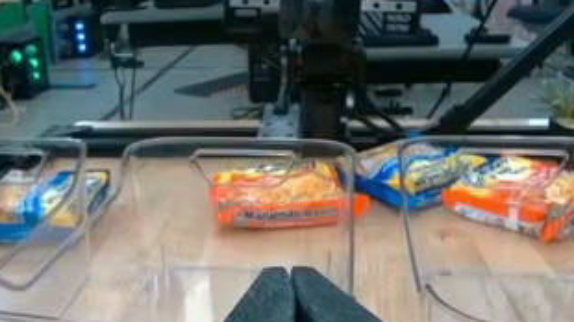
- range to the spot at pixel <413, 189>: 0.590 m
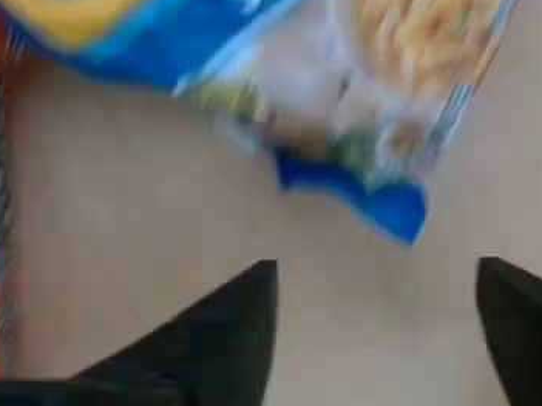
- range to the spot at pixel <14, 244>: 0.140 m
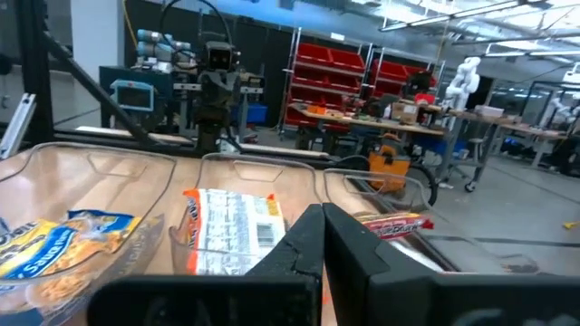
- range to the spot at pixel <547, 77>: 4.437 m
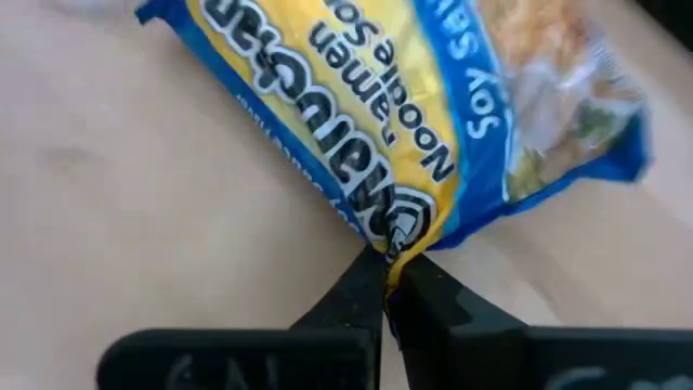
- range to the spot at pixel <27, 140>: 0.107 m
